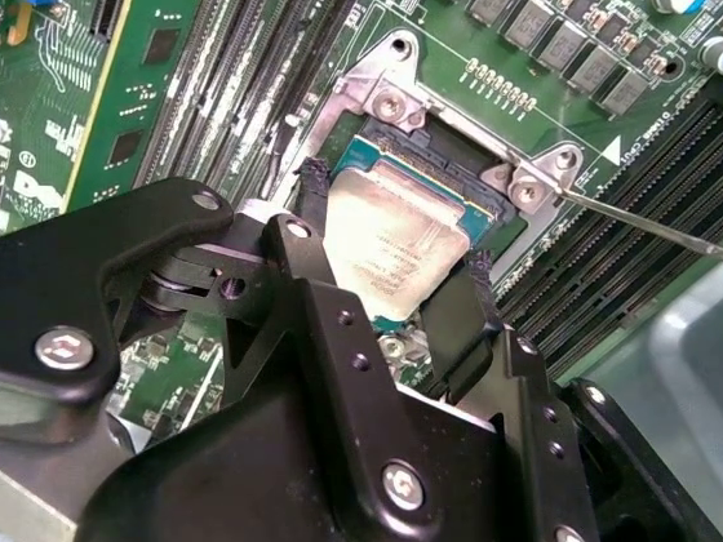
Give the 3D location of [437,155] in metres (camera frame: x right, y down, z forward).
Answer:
(0.021, -0.033, 0.146)

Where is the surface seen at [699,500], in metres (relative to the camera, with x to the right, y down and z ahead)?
(0.088, 0.060, 0.134)

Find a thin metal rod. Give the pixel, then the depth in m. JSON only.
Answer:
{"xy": [657, 231], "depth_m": 0.112}

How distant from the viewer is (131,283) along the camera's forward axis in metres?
0.08

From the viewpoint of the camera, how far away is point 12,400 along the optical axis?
0.05 metres

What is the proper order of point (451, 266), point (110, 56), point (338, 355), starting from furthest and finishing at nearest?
point (451, 266)
point (110, 56)
point (338, 355)

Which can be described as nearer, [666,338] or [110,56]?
[110,56]

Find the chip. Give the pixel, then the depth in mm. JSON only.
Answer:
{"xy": [386, 234], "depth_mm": 145}

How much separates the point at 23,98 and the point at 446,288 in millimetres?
137

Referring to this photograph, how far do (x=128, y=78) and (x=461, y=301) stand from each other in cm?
10.1

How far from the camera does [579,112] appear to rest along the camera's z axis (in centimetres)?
14.0

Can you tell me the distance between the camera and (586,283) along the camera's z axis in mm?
166

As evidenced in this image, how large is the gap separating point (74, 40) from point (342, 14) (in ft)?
0.24

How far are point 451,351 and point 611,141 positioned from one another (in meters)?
0.07

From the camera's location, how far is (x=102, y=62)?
0.460ft

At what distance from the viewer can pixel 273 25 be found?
0.429ft

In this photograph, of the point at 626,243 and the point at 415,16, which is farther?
the point at 626,243

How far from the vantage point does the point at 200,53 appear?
0.440ft

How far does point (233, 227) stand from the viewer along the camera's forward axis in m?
0.11

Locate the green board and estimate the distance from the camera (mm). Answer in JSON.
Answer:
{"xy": [168, 85], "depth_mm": 137}
